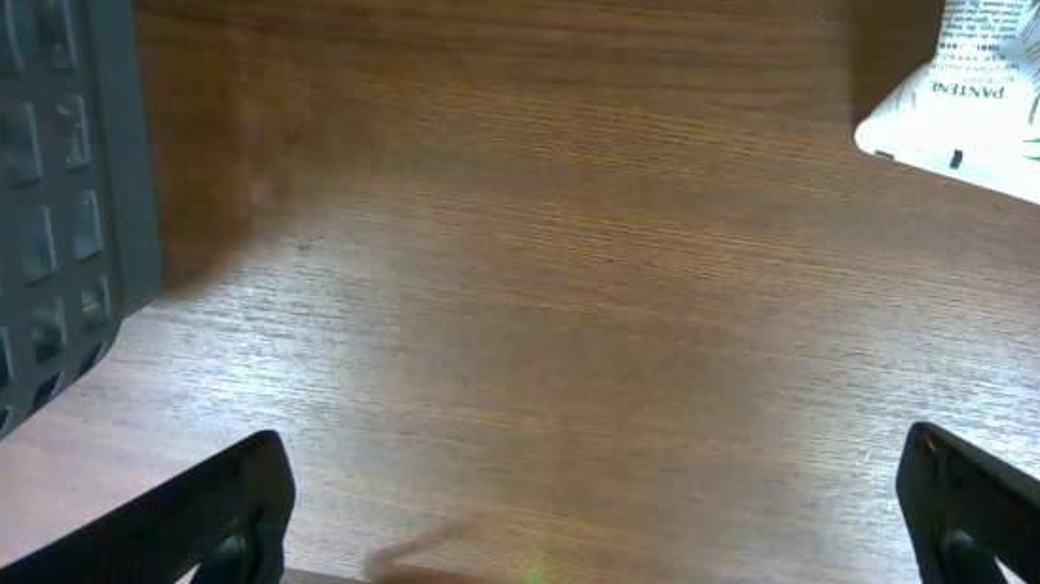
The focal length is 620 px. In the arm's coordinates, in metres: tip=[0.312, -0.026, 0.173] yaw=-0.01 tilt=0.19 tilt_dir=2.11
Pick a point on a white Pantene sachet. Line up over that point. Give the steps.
White Pantene sachet: at (974, 120)
Going straight down, the gripper lands at: (639, 200)
Gap right in the picture ≈ 0.113 m
Gap up in the picture ≈ 0.041 m
Picture right, in the arm's axes = (cos(yaw), sin(yaw)) = (cos(-0.01), sin(-0.01)) = (1.000, -0.010)
Picture up, in the arm's axes = (-sin(yaw), cos(yaw)) = (0.010, 1.000)
Move = gap right × picture right + gap up × picture up = 0.113 × (1.000, -0.010) + 0.041 × (0.010, 1.000) = (0.113, 0.040) m
New position = tip + move = (0.312, -0.026) + (0.113, 0.040) = (0.425, 0.014) m
Distance to move = √(0.113² + 0.040²) = 0.120 m
Already lined up (within 0.02 m)? 0.120 ≥ 0.02, so no
